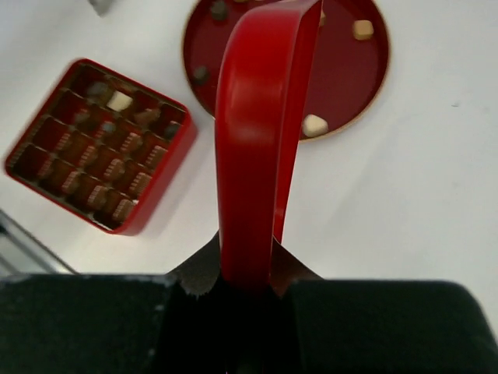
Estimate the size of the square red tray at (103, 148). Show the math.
Actual size: about 19.1 cm
Opposite edges: (40, 108), (168, 183)
Size in pixels = sqrt((168 - 40)^2 + (183 - 108)^2) = 148 px
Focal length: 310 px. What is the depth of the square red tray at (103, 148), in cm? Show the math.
Distance from the camera = focal length * actual size / size in pixels = 310 * 19.1 / 148 = 40.0 cm
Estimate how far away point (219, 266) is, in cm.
8.7
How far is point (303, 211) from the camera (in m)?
0.411
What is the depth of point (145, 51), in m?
0.466
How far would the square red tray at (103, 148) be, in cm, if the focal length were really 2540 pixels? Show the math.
Distance from the camera = focal length * actual size / size in pixels = 2540 * 19.1 / 148 = 327.8 cm
